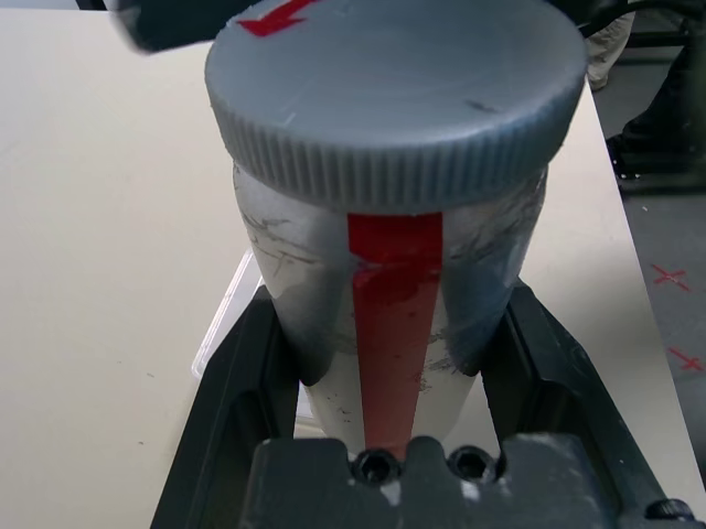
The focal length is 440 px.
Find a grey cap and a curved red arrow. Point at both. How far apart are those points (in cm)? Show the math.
Grey cap: pixel (356, 105), depth ≈ 5.2 cm
Curved red arrow: pixel (278, 19), depth ≈ 6.4 cm
Offset across the image ≈ 2.1 cm
Depth offset = 6.4 - 5.2 = 1.2 cm
Total distance = √(offset across the image² + depth offset²) = √(2.1² + 1.2²) = 2.4 cm
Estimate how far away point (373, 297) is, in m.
0.068
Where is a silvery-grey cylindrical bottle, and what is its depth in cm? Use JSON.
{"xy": [393, 129], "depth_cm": 4.9}
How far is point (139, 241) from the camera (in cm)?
33.1
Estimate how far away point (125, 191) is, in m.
0.371
